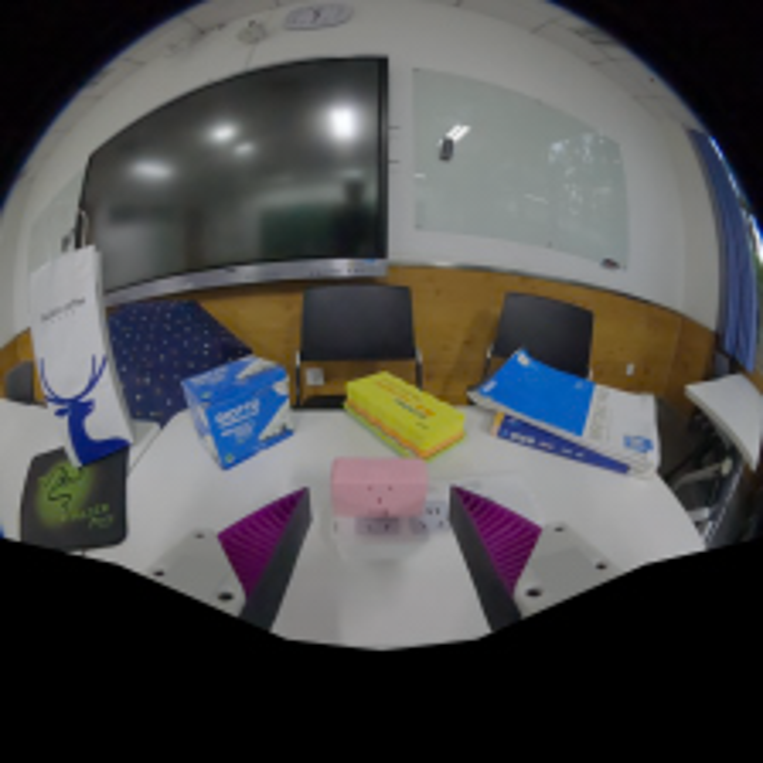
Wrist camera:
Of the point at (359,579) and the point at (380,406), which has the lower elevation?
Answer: the point at (359,579)
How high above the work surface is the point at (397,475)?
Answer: around 84 mm
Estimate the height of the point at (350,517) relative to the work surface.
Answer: around 39 mm
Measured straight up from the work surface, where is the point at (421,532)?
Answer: around 31 mm
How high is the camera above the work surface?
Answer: around 227 mm
